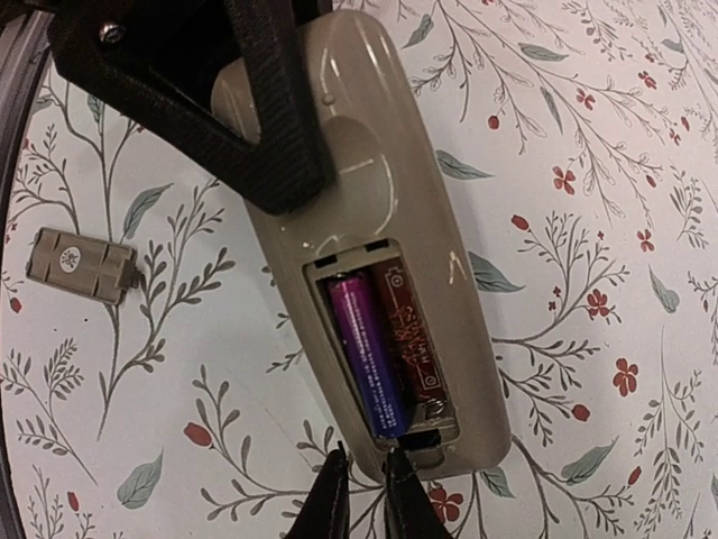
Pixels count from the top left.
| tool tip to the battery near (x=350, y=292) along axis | 16 mm |
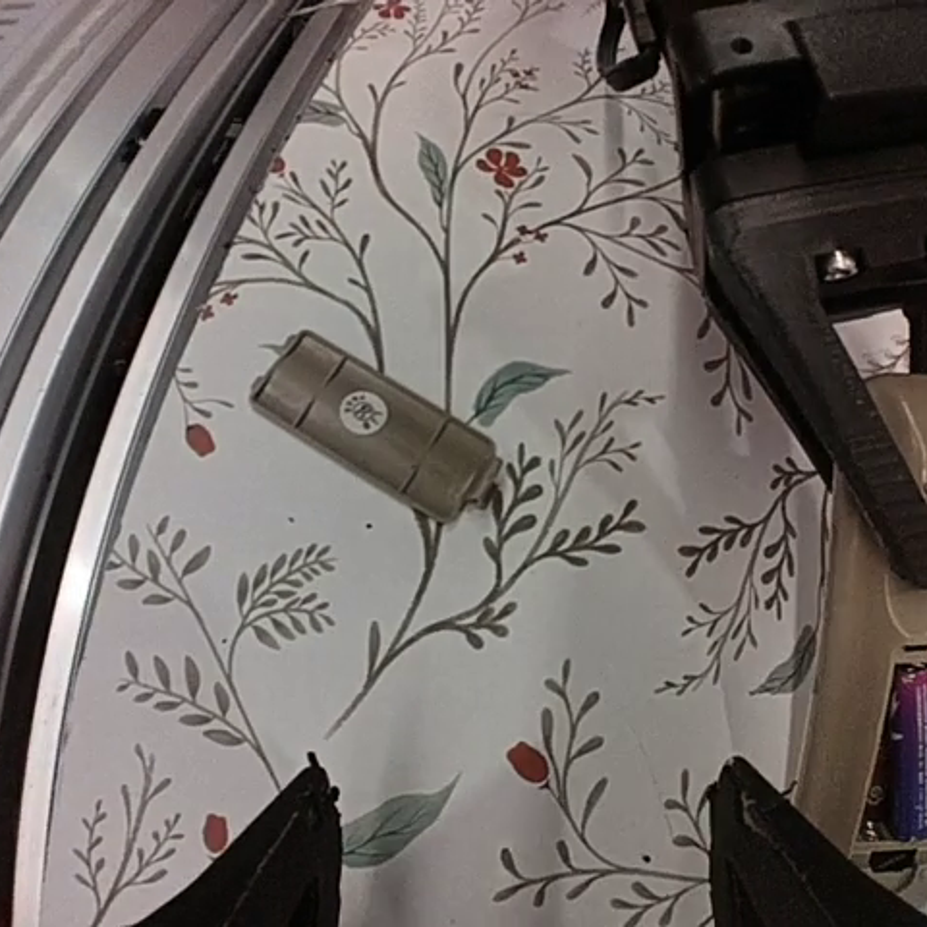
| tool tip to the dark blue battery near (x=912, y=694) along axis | 20 mm |
